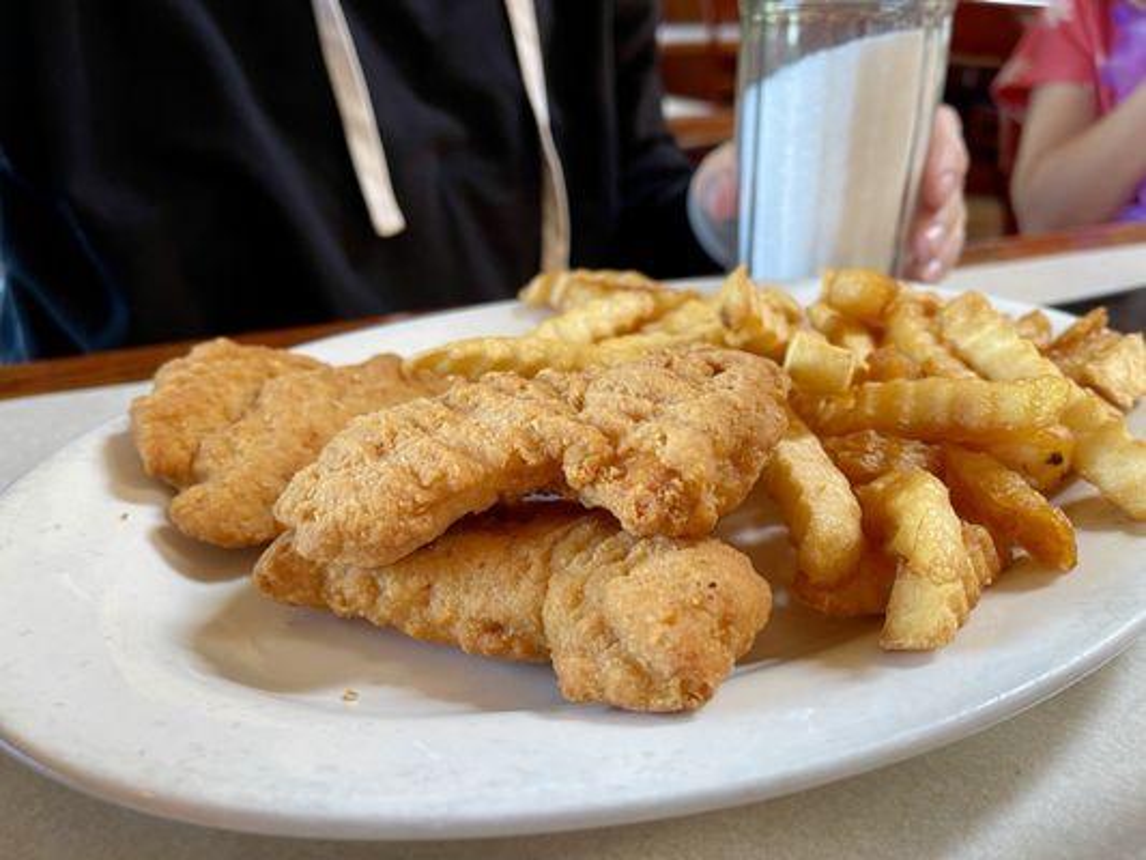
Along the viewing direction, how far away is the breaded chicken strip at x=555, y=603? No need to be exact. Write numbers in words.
Thirty-three centimetres.

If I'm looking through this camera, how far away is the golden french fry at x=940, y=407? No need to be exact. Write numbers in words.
Thirty-seven centimetres.

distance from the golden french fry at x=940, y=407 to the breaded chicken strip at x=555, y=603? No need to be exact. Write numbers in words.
Eleven centimetres.

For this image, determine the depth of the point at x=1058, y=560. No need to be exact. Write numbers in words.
Thirty-four centimetres.

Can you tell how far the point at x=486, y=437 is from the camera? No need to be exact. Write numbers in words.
Thirty-four centimetres.

